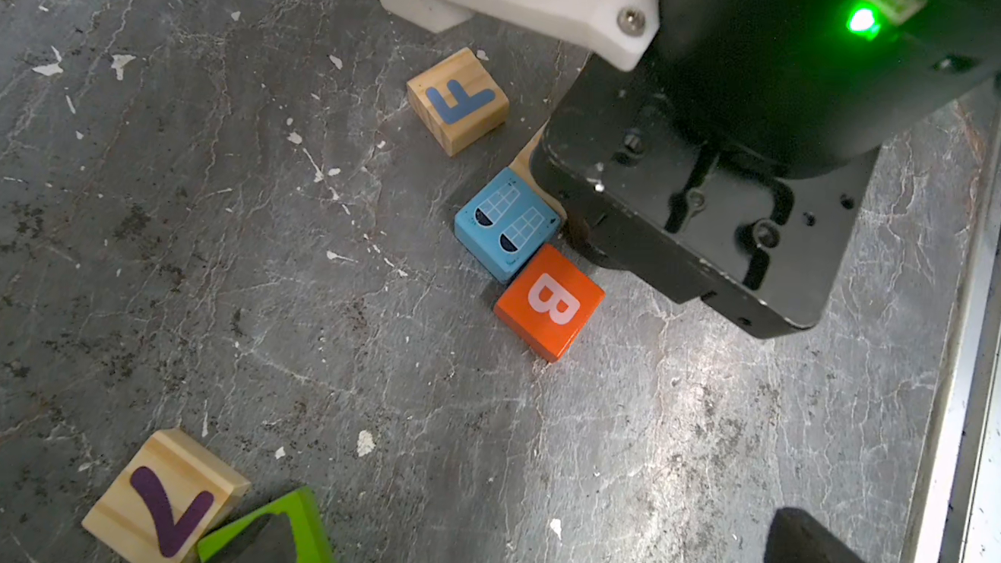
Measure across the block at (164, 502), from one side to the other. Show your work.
True span ≈ 3.0 cm
Opposite edges: (122, 470), (203, 532)
Apparent span = sqrt((203 - 122)^2 + (532 - 470)^2) = 102 px
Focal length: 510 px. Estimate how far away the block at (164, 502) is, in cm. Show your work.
Distance from the camera = focal length * true span / apparent span = 510 * 3.0 / 102 = 15.0 cm
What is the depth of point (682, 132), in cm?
10.6
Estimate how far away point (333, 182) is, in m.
0.20
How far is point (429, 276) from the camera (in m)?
0.20
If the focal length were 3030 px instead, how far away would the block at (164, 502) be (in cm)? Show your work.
Distance from the camera = focal length * true span / apparent span = 3030 * 3.0 / 102 = 89.1 cm
